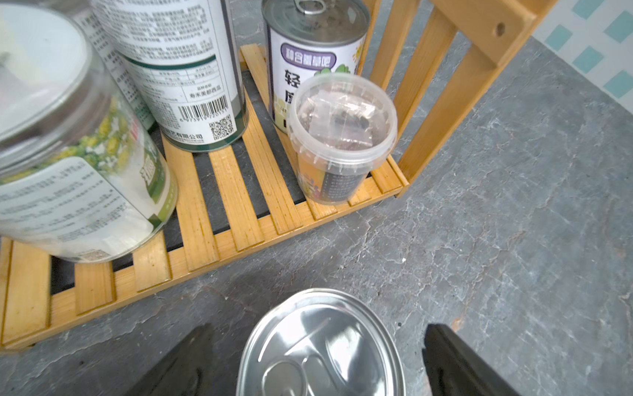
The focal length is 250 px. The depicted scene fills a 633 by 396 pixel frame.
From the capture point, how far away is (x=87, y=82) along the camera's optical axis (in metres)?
0.097

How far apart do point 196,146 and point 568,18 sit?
620 mm

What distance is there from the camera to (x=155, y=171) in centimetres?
14.9

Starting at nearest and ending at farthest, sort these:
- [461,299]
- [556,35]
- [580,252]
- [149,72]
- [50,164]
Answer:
[50,164] < [149,72] < [461,299] < [580,252] < [556,35]

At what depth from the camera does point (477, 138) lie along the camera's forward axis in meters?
0.283

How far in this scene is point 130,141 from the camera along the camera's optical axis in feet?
0.407

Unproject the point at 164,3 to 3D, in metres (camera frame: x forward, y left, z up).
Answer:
(0.119, 0.073, 0.087)

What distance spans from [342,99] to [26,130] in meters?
0.145

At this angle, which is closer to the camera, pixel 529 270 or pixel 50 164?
pixel 50 164

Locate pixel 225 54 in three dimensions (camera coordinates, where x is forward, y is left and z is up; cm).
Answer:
(15.8, 5.7, 8.5)

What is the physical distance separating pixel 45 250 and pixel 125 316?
6.1 centimetres

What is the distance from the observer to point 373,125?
0.515 feet

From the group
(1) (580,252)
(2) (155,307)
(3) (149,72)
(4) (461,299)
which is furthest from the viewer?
(1) (580,252)

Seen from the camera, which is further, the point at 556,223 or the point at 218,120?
the point at 556,223

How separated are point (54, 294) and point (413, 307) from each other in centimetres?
23.5

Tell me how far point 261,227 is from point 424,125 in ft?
0.454

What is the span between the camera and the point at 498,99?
323mm

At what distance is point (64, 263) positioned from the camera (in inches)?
6.56

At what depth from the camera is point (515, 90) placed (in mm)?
337

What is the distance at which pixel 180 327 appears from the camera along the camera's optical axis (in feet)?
0.535

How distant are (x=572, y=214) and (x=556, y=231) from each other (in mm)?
34

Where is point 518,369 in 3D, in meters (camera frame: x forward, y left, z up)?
(0.177, -0.145, -0.115)

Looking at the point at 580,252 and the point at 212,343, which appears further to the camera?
the point at 580,252
